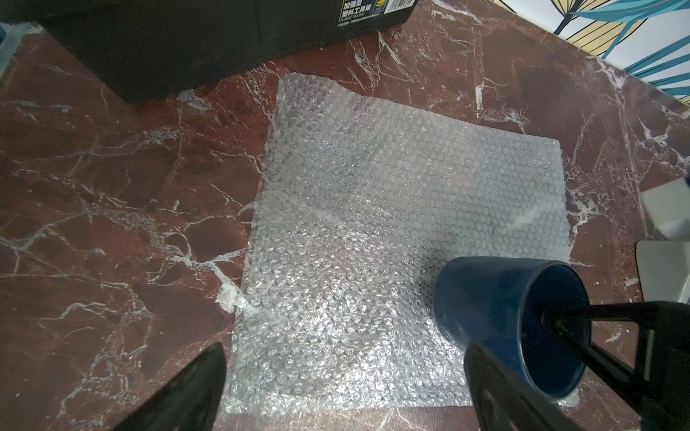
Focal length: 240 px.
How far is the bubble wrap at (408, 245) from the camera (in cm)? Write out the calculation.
Physical size ≈ 31.2 cm
Edges: (380, 406), (432, 113)
Size in the image = √((432 - 380)² + (406 - 113)²) = 298 px
Depth = focal length · physical size / size in the image = 240 · 31.2 / 298 = 25.1 cm
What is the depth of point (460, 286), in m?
0.212
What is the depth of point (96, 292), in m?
0.194
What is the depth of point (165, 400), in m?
0.066
